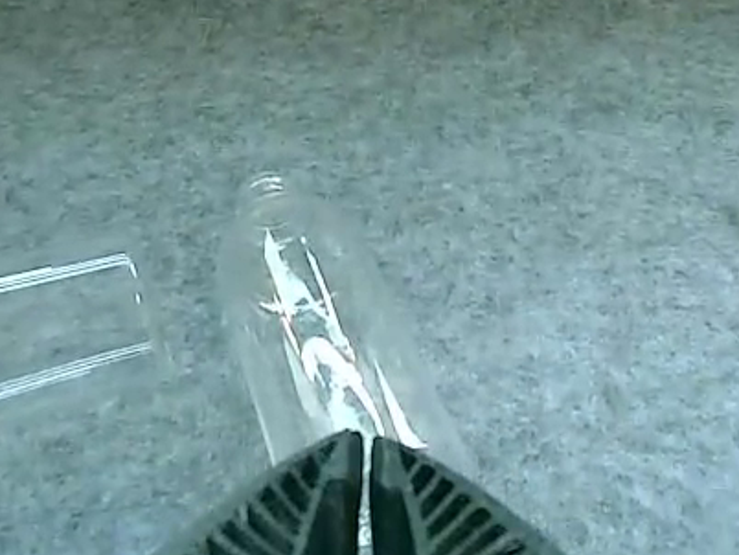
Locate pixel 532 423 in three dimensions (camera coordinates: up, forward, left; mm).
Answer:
(-39, 216, -43)

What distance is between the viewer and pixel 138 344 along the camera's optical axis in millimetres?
236

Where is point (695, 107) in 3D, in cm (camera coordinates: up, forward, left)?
(6.5, 30.9, -12.4)

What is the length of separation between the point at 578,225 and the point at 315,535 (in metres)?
0.181

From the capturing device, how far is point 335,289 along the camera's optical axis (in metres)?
0.247

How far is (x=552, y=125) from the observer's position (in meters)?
0.303

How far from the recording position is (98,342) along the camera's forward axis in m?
0.237

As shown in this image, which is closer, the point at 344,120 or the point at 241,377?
the point at 241,377

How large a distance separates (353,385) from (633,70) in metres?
0.187

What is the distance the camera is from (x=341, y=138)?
0.298 meters

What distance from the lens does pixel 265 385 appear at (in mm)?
225

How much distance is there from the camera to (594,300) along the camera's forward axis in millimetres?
245

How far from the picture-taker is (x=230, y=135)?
0.983 ft

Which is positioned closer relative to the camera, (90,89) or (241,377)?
(241,377)

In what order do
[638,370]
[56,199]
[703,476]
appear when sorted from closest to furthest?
[703,476] < [638,370] < [56,199]

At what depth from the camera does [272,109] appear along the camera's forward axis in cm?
31.0

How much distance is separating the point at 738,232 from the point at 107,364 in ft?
0.648

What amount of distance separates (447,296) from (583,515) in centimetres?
7.7

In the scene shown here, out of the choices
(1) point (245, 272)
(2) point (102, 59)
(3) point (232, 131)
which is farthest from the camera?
(2) point (102, 59)

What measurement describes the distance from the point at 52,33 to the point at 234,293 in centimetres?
16.5

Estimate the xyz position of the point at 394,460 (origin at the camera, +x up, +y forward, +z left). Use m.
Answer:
(-0.027, 0.123, -0.004)

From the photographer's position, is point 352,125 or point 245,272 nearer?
point 245,272

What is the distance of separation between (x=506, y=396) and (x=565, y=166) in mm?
101
